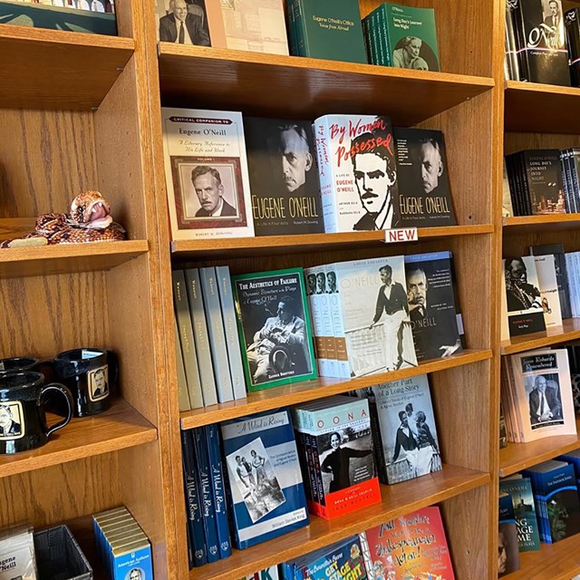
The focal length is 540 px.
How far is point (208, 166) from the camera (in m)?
1.102
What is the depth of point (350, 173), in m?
1.270
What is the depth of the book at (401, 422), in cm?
147.8
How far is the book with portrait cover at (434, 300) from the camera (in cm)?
143.2
